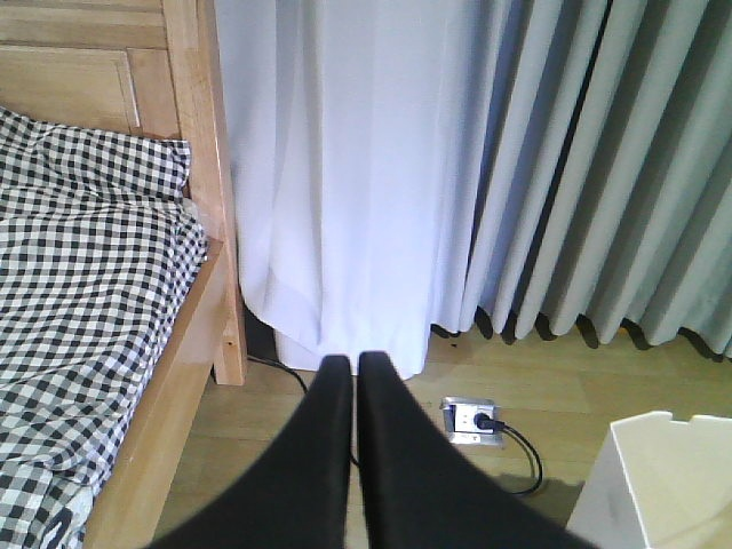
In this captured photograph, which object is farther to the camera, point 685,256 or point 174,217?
point 685,256

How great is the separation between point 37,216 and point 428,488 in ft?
2.901

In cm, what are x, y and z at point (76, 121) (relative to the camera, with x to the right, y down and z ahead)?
(-47.1, -21.9, 96.7)

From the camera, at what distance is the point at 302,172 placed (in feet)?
3.530

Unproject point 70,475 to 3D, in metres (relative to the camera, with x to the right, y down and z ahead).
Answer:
(-0.268, 0.213, 0.540)

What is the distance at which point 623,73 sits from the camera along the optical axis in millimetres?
1117

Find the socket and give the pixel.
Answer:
(471, 418)

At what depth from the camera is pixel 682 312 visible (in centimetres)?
140.3

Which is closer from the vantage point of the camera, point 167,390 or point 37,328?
point 37,328

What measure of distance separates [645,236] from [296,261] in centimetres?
77.6

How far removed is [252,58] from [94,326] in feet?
1.815

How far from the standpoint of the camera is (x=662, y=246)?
133.1cm

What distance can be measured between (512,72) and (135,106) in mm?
691

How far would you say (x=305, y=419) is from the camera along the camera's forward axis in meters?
0.090

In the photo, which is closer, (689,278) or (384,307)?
(384,307)

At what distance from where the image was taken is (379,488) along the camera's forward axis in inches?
2.95

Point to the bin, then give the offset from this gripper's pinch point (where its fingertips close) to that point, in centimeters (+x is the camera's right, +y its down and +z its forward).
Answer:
[658,482], offset (42.0, 28.9, 66.7)

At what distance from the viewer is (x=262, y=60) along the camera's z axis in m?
1.022

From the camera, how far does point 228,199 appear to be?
1.056 meters
